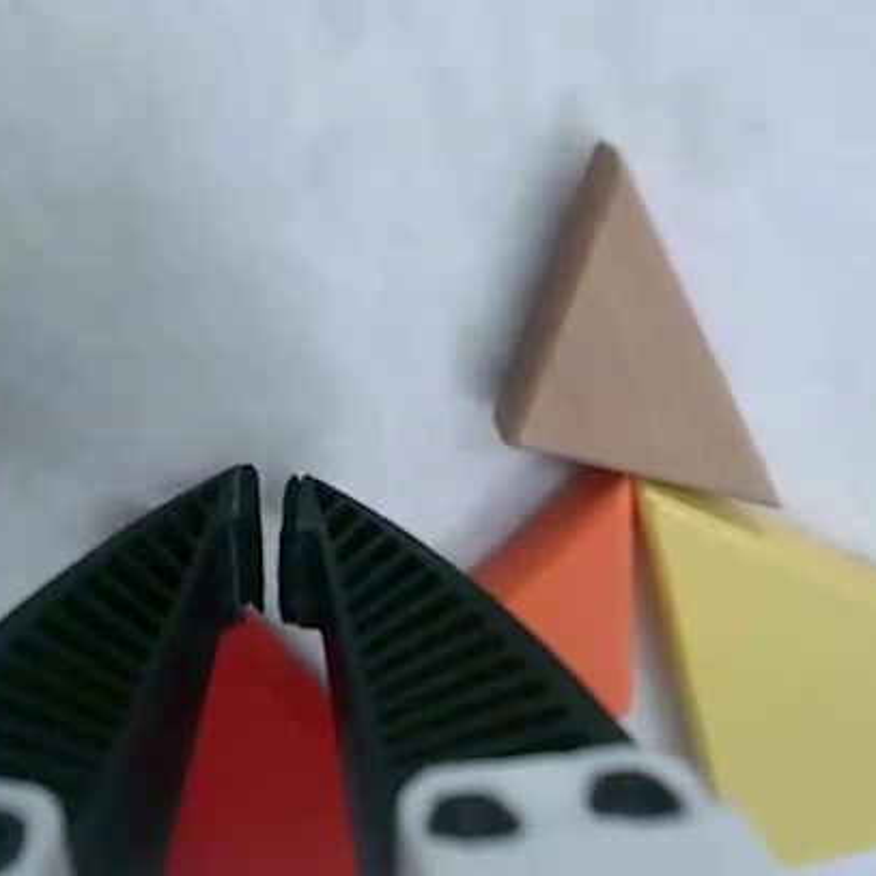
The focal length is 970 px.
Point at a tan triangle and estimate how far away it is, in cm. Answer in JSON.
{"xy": [629, 349], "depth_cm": 10.6}
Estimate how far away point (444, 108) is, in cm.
10.4
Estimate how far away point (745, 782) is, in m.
0.131
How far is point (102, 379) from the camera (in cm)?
11.9
